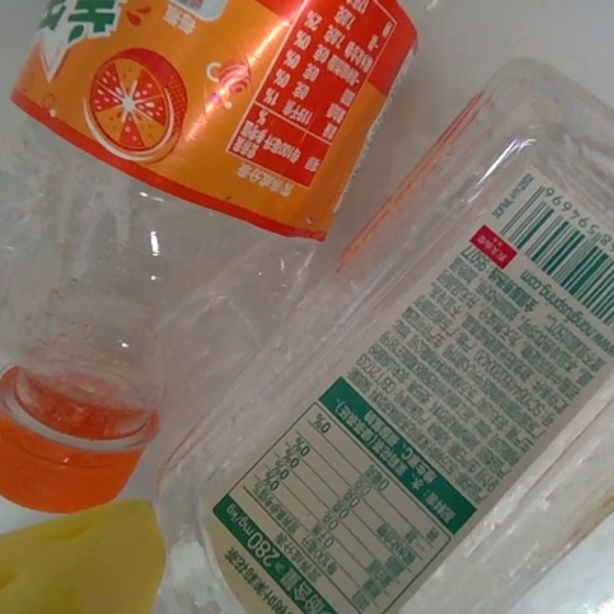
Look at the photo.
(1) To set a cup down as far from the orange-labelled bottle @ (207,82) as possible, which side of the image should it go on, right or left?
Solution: Right
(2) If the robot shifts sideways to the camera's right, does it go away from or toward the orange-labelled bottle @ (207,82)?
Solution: Away from
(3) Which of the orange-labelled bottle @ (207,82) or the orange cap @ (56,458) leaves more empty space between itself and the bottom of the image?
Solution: The orange-labelled bottle
